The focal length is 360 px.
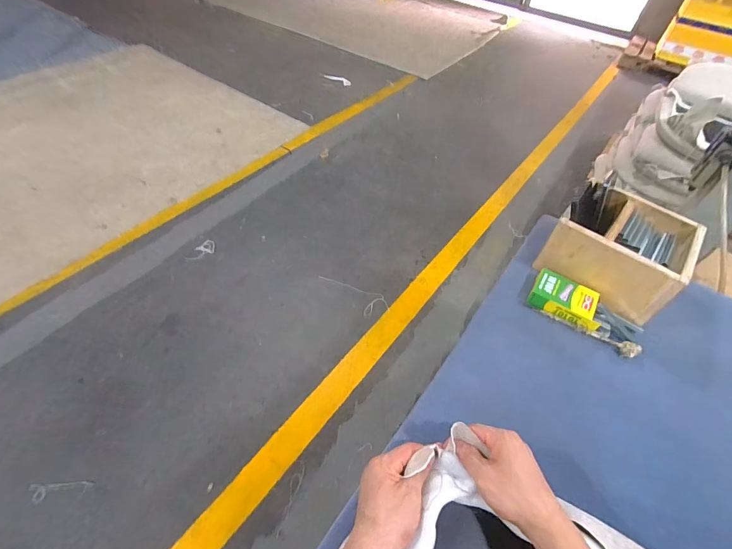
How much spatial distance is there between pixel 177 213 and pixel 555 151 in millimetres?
2391

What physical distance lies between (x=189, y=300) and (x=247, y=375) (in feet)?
1.56

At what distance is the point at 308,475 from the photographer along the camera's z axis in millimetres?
1175

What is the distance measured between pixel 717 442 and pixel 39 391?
1877 mm

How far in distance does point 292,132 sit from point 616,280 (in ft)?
7.24

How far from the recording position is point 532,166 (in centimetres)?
232.9

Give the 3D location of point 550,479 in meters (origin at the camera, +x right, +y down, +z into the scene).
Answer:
(0.264, 0.292, 0.504)

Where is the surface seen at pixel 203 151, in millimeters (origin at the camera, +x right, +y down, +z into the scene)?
(-1004, -763, 2269)

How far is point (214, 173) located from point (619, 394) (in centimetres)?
217.6

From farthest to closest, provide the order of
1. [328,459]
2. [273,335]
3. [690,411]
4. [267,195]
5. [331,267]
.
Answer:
[267,195] > [331,267] > [273,335] > [328,459] > [690,411]

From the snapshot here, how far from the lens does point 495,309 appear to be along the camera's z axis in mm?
670

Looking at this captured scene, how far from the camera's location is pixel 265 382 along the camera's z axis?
1.36m

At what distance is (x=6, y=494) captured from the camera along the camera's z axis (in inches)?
45.21

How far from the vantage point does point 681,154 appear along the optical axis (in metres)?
1.54

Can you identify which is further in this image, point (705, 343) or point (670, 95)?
point (670, 95)

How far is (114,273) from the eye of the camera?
1.67m

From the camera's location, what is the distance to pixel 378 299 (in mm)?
1615

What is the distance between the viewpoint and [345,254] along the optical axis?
5.921 feet

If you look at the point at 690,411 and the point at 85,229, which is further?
the point at 85,229

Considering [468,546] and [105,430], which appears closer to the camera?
[468,546]

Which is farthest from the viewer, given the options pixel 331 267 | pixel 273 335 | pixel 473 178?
pixel 473 178

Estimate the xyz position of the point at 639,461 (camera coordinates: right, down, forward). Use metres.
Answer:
(0.397, 0.271, 0.507)

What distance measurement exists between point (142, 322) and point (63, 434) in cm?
44.1
